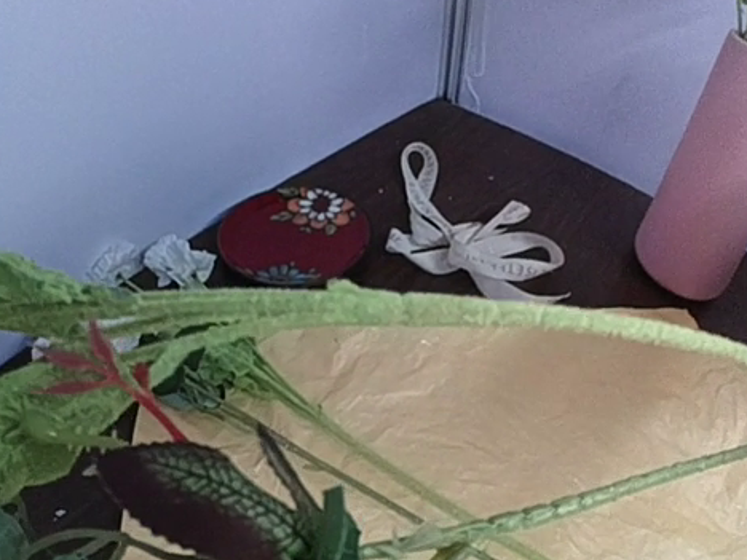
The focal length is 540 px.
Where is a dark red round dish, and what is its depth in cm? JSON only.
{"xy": [297, 235], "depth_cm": 55.6}
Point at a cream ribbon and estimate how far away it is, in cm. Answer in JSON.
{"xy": [436, 244], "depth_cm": 53.0}
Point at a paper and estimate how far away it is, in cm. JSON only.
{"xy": [521, 418], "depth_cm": 39.9}
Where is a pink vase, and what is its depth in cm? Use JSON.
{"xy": [709, 205], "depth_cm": 40.2}
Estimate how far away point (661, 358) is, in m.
0.410
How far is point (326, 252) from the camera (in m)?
0.534
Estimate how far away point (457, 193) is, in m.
0.606
